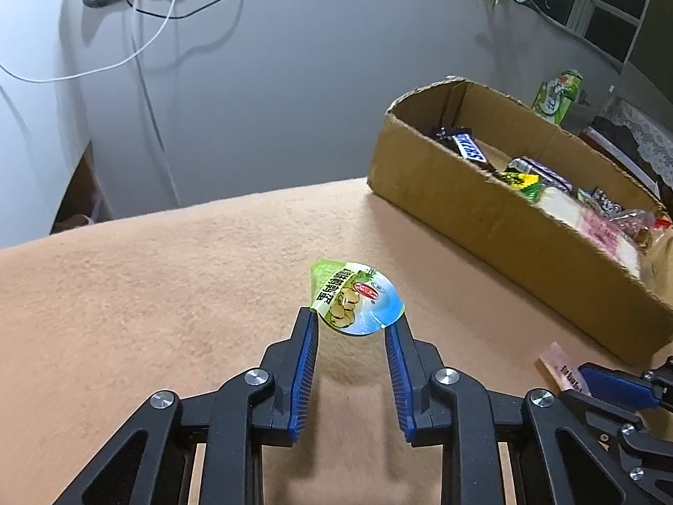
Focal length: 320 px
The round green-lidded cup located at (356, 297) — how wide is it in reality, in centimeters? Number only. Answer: 3.4
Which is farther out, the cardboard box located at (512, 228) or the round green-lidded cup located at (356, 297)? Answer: cardboard box
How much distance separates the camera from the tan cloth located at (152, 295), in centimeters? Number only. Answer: 14.1
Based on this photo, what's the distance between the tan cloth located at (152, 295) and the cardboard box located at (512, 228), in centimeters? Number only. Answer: 19.8
